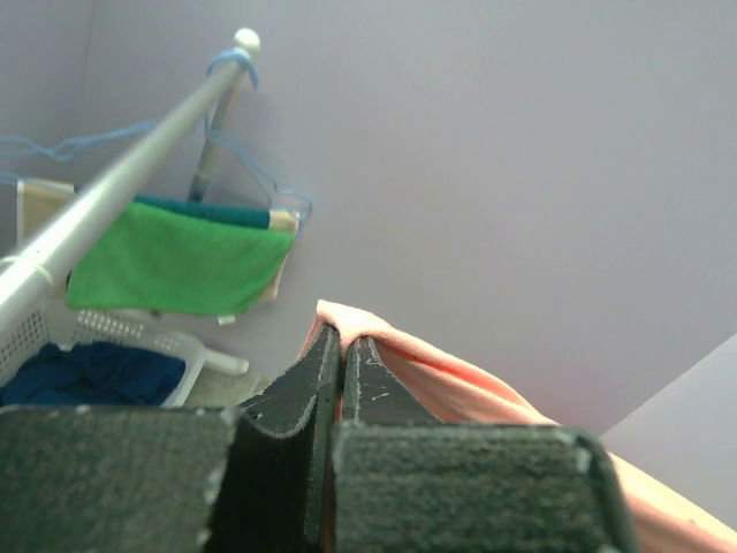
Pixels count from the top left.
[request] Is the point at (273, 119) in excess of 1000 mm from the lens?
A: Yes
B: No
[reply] B: No
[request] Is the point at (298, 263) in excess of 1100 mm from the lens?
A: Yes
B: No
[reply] B: No
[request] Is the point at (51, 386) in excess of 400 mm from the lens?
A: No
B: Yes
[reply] B: Yes
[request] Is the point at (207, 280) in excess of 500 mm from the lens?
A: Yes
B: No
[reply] A: Yes
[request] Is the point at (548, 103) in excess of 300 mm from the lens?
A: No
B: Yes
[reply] B: Yes
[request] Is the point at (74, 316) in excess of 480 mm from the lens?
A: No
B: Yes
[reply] B: Yes
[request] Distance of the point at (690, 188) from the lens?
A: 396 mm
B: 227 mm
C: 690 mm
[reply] C: 690 mm
